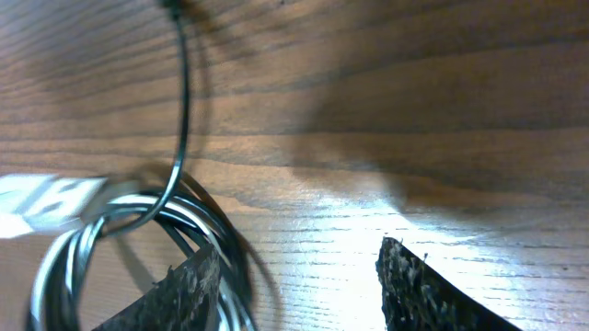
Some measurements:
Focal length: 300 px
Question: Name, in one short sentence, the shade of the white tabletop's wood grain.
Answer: The tabletop isn't white; it is brown with darker grain.

Question: For the coil at (138, 240) and the spot at (215, 18), how much farther from the camera is the first (inches)?
Answer: 2.1 inches.

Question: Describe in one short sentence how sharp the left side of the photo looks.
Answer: The left side looks blurry, especially the pale object at the edge.

Question: Are the camera and the spot at (444, 269) separated by more than 3 inches? Write 1 for yes and 0 for no.
Answer: 1

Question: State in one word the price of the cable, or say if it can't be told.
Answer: Unknown

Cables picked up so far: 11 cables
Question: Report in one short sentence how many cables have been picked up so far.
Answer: So far, 11 cables have been picked up.

